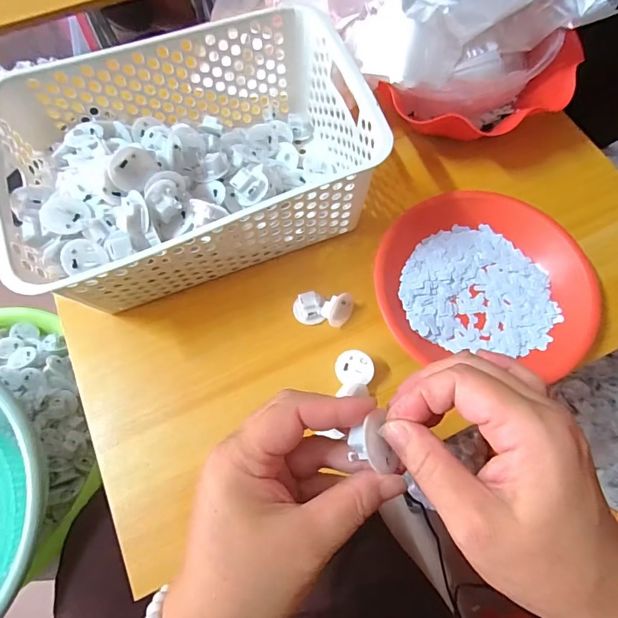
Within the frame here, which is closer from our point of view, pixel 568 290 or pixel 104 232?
pixel 104 232

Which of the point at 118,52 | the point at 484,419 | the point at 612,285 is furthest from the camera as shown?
the point at 612,285

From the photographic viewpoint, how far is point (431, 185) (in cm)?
44.4

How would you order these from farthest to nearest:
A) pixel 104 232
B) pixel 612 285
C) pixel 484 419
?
pixel 612 285 > pixel 104 232 > pixel 484 419

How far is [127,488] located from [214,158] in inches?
11.38

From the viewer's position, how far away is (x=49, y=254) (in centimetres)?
32.0

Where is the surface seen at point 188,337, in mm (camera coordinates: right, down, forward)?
(-114, 26, 393)

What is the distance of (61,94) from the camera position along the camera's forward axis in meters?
0.376

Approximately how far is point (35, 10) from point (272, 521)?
0.948 metres

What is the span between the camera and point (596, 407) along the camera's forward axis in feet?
1.809

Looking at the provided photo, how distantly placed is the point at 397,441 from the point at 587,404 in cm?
48.1

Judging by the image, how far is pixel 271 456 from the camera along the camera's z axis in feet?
0.641

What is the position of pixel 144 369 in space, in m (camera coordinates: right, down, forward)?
(-0.149, 0.055, 0.378)

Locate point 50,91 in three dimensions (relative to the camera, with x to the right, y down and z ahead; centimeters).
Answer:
(-22.9, -19.3, 36.9)

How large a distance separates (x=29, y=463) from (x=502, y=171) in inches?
21.84

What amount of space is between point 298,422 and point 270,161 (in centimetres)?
31.8

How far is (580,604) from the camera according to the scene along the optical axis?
0.536 feet

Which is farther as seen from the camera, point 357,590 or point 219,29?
point 219,29

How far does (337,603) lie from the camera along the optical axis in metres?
0.316

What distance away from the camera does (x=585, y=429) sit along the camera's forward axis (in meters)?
0.554

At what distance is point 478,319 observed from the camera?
390mm

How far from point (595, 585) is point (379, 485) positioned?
90mm
